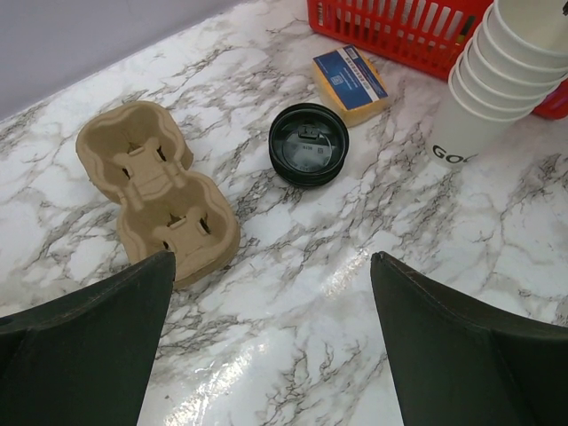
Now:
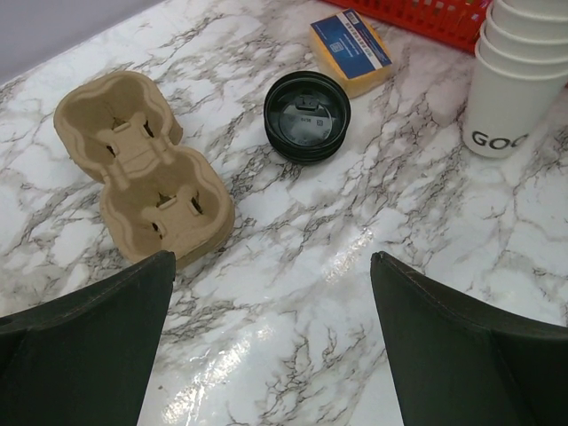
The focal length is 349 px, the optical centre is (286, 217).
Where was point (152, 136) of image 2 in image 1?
[164, 160]
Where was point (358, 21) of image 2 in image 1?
[357, 57]
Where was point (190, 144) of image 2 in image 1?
[199, 167]
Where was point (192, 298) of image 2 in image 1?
[198, 313]
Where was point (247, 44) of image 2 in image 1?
[253, 75]
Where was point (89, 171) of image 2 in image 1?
[107, 193]
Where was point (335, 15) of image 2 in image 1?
[335, 50]
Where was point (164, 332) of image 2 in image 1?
[171, 343]
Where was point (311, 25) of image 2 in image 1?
[314, 59]
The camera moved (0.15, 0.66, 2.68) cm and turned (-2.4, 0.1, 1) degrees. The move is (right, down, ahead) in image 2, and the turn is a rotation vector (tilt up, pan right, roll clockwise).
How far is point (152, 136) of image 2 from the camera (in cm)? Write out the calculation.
Match in image 1: (164, 160)
Lens distortion: small
Without the rotation = (164, 160) rotated by (2.4, -0.1, -1) degrees = (161, 147)
Disparity in y = 147 - 136 = 11 px
Pixels from centre = 147 - 217 = -70 px
Depth = (focal length × move down - pixels from centre × move ahead) / disparity = (349 × 0.66 - (-70) × 2.68) / 11 = (230.34 - (-187.6)) / 11 = 417.94 / 11 = 38.0 cm
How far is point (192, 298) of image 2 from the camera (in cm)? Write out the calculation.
Match in image 1: (198, 313)
Lens distortion: small
Without the rotation = (198, 313) rotated by (2.4, -0.1, -1) degrees = (200, 299)
Disparity in x = 200 - 192 = 8 px, too small to triangulate
Estimated depth ≈ 34.6 cm
